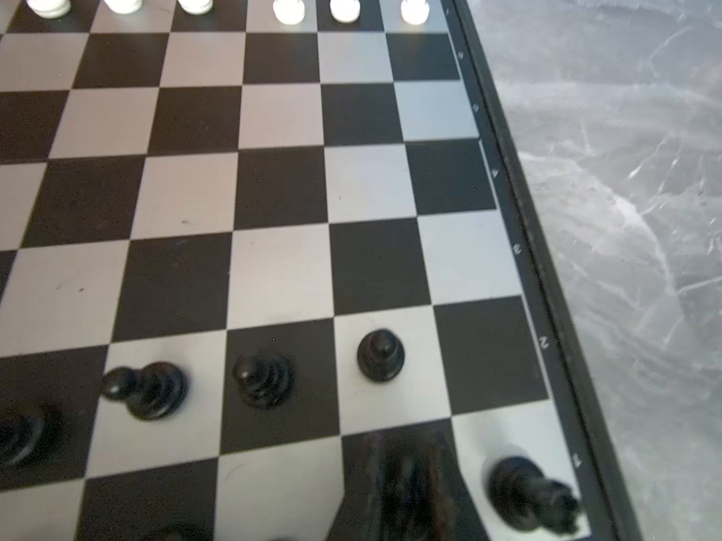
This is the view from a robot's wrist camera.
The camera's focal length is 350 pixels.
Q: If the gripper must avoid moving toward the black pawn at (149, 388), should it shift left or right in the camera image?
A: right
Q: From the camera's view, does putting your hand on the right side of the black pawn at (149, 388) and pushing move the black pawn at (149, 388) toward the black chessman at (536, 501)?
A: no
